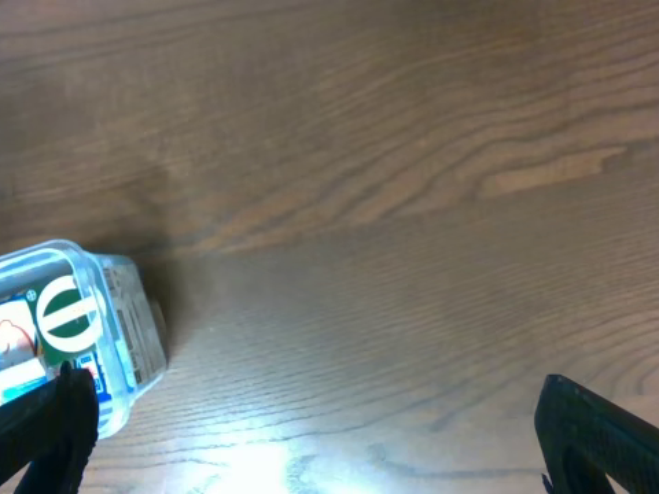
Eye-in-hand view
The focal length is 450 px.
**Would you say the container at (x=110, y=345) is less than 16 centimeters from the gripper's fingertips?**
No.

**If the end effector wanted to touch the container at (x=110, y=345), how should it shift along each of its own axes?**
Left 13.9 centimeters; down 11.3 centimeters; forward 17.0 centimeters.

